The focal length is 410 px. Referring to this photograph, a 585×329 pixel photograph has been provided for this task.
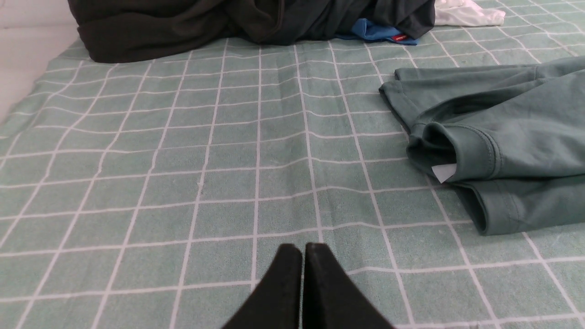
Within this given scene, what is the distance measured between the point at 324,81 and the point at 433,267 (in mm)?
275

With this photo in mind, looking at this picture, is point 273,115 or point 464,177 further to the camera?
point 273,115

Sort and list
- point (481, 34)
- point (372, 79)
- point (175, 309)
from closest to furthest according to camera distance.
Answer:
1. point (175, 309)
2. point (372, 79)
3. point (481, 34)

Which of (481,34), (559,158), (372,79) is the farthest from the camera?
(481,34)

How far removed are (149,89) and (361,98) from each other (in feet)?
0.82

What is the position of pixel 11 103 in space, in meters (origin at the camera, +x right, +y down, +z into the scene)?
(-0.356, -0.084, 0.522)

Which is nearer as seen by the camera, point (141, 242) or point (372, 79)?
point (141, 242)

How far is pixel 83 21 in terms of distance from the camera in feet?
1.80

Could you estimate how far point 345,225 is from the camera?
301mm

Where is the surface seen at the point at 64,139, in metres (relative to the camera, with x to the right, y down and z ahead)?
(-0.228, -0.030, 0.410)

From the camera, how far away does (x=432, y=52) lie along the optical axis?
52.7cm

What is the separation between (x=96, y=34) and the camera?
0.55 metres

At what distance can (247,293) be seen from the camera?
26.4 centimetres

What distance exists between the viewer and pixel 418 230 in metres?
0.30

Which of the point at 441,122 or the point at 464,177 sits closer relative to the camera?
the point at 464,177

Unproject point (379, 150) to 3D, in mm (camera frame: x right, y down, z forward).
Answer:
(77, -18, 374)

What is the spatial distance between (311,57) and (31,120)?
1.070ft

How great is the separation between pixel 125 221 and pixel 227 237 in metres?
0.08

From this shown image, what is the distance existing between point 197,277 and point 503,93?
1.009 ft

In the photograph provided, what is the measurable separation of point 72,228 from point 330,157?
215mm

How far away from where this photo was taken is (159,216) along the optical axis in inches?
12.66

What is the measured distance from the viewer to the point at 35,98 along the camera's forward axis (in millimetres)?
478

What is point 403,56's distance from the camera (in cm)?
52.2
